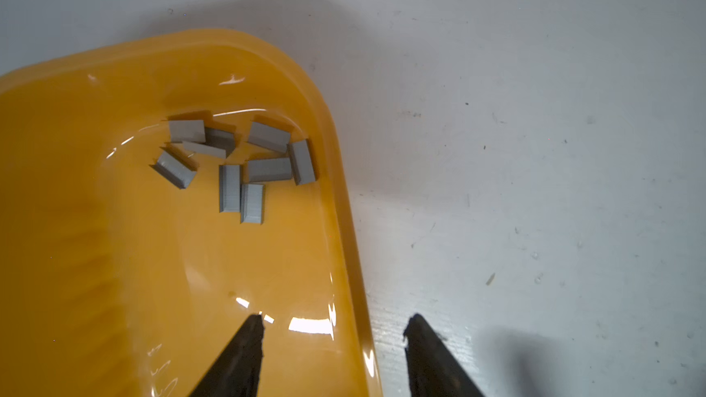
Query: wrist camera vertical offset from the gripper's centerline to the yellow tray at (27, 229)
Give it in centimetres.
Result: up 0.3
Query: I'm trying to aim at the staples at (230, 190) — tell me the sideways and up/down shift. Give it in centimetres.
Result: left 6.2 / up 0.1
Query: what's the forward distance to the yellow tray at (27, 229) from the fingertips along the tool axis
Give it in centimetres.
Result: 5.0
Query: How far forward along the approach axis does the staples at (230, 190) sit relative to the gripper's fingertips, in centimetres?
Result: 8.8
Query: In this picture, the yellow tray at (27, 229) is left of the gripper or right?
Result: left
